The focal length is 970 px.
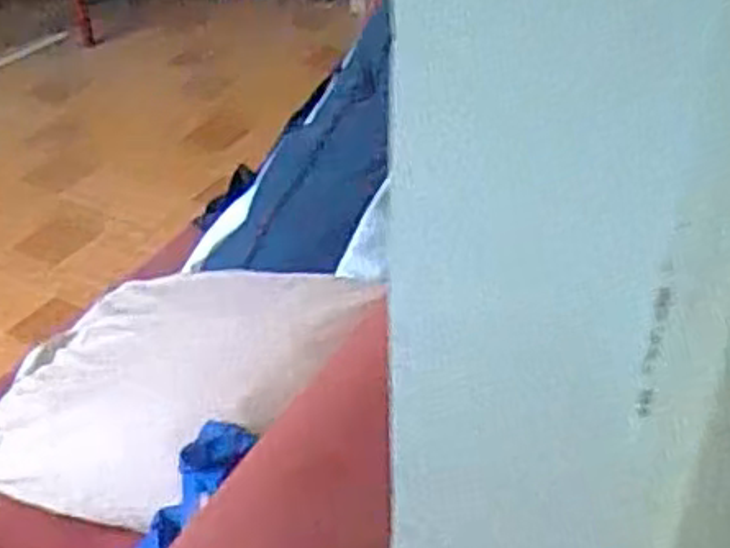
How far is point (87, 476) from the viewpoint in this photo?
1.180 m

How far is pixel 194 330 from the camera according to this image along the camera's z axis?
123.2cm

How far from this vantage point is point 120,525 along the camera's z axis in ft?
3.761

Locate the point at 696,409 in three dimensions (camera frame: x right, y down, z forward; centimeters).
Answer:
(10.7, 4.4, 31.0)

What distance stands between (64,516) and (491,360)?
971mm

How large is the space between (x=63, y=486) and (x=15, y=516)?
67 millimetres

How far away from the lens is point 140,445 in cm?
115.8

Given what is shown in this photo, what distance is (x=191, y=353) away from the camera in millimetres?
1201

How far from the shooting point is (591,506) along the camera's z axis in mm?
336

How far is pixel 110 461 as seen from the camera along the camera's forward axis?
1169 mm

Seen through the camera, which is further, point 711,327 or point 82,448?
point 82,448

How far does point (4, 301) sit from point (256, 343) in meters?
1.193

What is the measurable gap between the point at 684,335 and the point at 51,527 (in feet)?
3.389

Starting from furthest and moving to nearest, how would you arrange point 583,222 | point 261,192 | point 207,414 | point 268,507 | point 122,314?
1. point 261,192
2. point 122,314
3. point 207,414
4. point 268,507
5. point 583,222

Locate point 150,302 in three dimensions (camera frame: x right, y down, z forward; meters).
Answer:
(-0.292, 0.039, 1.320)

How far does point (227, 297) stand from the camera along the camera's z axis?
1.267 m

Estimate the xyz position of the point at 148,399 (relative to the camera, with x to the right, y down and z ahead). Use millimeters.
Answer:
(-263, 152, 1181)

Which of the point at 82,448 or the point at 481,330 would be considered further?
the point at 82,448

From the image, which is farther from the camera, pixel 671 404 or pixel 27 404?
pixel 27 404

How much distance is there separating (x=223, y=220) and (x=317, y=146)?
7.70 inches

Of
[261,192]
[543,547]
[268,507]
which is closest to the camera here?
[543,547]

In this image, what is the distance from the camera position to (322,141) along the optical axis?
1551 mm

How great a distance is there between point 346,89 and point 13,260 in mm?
1100
